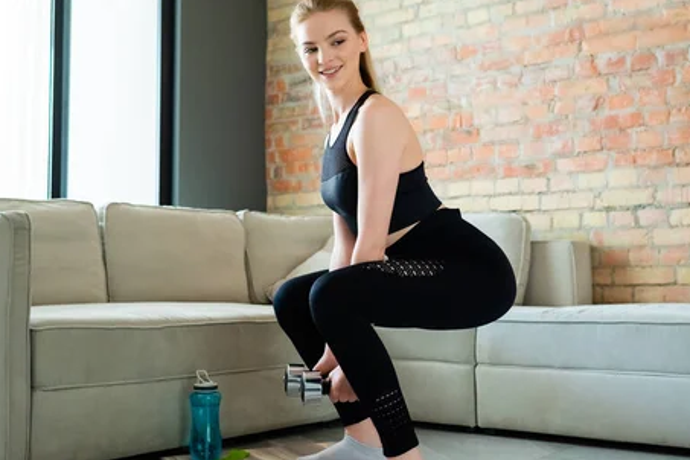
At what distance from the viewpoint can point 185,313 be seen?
2.71 metres

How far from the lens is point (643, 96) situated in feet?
11.8

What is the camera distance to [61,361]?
2.30m

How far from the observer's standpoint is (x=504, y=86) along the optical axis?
396cm

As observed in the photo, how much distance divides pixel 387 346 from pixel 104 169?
2.08 metres

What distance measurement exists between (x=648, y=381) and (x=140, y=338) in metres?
1.45

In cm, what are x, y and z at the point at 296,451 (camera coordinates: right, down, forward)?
(-14, 64, 266)

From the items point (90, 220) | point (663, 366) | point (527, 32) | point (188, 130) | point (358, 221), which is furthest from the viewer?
point (188, 130)

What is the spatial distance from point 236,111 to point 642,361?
282cm

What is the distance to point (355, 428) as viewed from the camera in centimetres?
239

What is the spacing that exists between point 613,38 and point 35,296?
2.39m

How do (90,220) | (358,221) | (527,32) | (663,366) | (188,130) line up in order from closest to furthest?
(358,221)
(663,366)
(90,220)
(527,32)
(188,130)

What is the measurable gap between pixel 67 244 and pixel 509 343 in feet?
4.92

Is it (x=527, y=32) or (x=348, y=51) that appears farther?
(x=527, y=32)

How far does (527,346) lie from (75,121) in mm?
2626

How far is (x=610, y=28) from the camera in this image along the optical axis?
145 inches

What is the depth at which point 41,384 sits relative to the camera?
2.26 m

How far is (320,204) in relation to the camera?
15.2ft

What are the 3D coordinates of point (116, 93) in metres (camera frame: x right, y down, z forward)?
(-1.14, -0.68, 4.62)

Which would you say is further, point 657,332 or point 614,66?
point 614,66

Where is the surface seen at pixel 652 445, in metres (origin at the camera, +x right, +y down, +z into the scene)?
(0.92, 0.64, 2.72)

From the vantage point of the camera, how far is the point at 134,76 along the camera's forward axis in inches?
183

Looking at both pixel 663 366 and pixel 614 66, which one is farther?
pixel 614 66
